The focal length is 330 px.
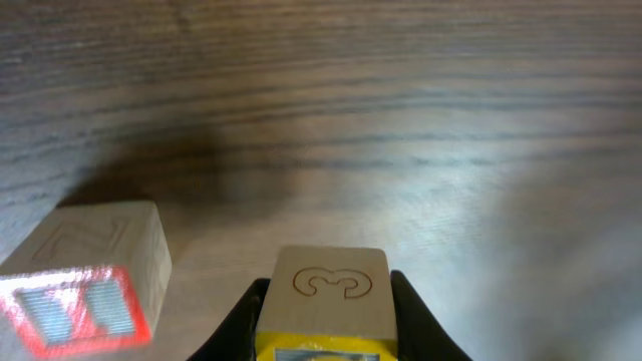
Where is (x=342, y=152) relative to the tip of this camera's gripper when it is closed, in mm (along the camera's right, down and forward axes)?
(8, -43, 14)

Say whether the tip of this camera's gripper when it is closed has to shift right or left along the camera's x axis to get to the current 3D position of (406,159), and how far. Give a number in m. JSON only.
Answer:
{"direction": "right", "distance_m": 0.031}

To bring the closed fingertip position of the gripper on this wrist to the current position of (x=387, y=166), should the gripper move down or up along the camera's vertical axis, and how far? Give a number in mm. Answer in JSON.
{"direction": "up", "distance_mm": 39}

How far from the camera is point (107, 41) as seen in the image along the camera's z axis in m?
0.082

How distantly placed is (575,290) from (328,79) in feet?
0.599

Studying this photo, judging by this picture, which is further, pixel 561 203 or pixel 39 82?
pixel 561 203

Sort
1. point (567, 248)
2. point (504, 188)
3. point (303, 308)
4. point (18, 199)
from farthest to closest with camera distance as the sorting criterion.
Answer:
point (567, 248) → point (504, 188) → point (18, 199) → point (303, 308)

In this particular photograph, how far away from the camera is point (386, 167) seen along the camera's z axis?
0.115 m

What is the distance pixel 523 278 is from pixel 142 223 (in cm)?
17.2

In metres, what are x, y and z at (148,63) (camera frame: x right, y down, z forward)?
(-0.046, -0.031, 0.086)

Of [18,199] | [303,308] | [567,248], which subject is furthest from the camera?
[567,248]

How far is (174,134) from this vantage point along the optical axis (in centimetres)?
9.6

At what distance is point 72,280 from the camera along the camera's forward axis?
80 millimetres

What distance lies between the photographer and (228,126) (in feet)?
0.321

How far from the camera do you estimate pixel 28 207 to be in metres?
0.097

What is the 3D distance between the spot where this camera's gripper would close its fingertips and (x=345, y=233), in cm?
3.5

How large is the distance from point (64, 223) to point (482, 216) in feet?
0.484

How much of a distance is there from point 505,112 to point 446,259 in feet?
0.219

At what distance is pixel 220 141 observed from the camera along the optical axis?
9.9 centimetres

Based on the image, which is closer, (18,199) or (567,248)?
(18,199)

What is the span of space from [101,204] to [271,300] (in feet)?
0.214

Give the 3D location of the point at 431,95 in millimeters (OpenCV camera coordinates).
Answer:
(36, -28, 106)

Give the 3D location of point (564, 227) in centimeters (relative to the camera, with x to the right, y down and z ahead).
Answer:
(11.3, 2.1, 15.0)

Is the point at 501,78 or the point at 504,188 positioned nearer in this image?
the point at 501,78

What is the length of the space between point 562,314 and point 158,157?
0.736ft

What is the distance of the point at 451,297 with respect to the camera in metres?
0.158

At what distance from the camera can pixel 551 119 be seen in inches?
4.69
